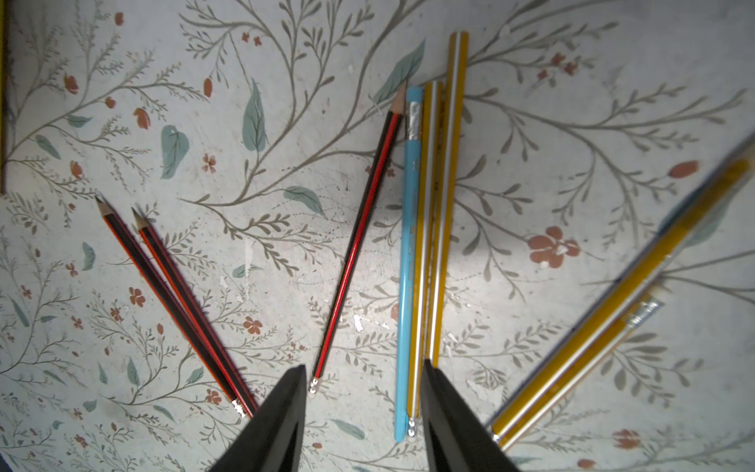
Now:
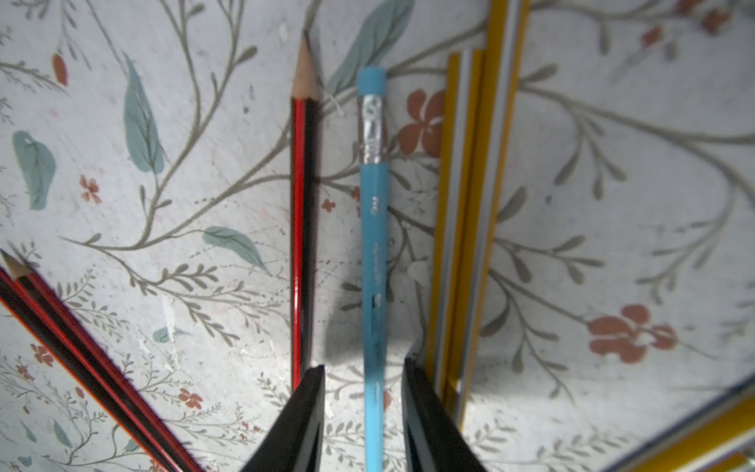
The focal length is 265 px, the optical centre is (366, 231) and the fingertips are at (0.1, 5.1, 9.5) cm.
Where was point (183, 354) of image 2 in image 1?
[254, 286]
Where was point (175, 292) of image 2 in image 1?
[256, 236]
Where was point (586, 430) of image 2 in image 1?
[534, 322]
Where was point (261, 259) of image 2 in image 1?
[321, 208]
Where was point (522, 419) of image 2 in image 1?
[493, 317]
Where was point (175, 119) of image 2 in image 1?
[278, 117]
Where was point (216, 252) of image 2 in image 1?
[291, 204]
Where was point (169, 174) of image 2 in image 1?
[267, 152]
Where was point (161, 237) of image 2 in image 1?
[254, 195]
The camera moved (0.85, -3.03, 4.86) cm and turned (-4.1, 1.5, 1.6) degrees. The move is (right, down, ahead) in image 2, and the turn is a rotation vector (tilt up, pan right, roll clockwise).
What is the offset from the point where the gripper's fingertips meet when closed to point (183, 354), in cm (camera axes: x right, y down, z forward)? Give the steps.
Same point in image 1: (254, 286)
Lens distortion: small
With the camera's turn undone = (254, 286) rotated by (4.1, -1.5, -1.6) degrees = (249, 270)
Shift in y = 270 - 354 = -84 px
Pixels from centre = 270 - 231 = 39 px
Depth = (focal length · move down - pixels from centre · move ahead) / shift = (265 · (-3.03) - 39 · 4.86) / (-84) = (-802.95 - 189.54) / (-84) = -992.49 / (-84) = 11.8 cm
Right of the camera ≈ -8.1 cm
Down from the camera ≈ 5.1 cm
From the fingertips = (right, down, depth) - fingertips = (-8.1, 5.1, 11.8) - (0.1, 5.1, 9.5) = (-8.2, 0.0, 2.3) cm
If I closed now, would that point be between the fingertips? no
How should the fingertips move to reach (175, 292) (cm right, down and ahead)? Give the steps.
Same point in image 1: (256, 236)
Lens distortion: small
With the camera's turn undone = (256, 236) rotated by (4.1, -1.5, -1.6) degrees = (248, 220)
Shift in x = 248 - 175 = 73 px
Pixels from centre = 248 - 366 = -118 px
Depth = (focal length · move right - pixels from centre · move ahead) / shift = (265 · 0.85 - (-118) · 4.86) / 73 = (225.25 - (-573.48)) / 73 = 798.73 / 73 = 10.9 cm
Right of the camera = (x - centre x) · depth / focal length = (175 - 366) · 10.9 / 265 = -7.9 cm
Down from the camera = (y - centre y) · depth / focal length = (292 - 231) · 10.9 / 265 = 2.5 cm
From the fingertips = (right, down, depth) - fingertips = (-7.9, 2.5, 10.9) - (0.1, 5.1, 9.5) = (-8.0, -2.6, 1.4) cm
If I closed now, would that point be between the fingertips? no
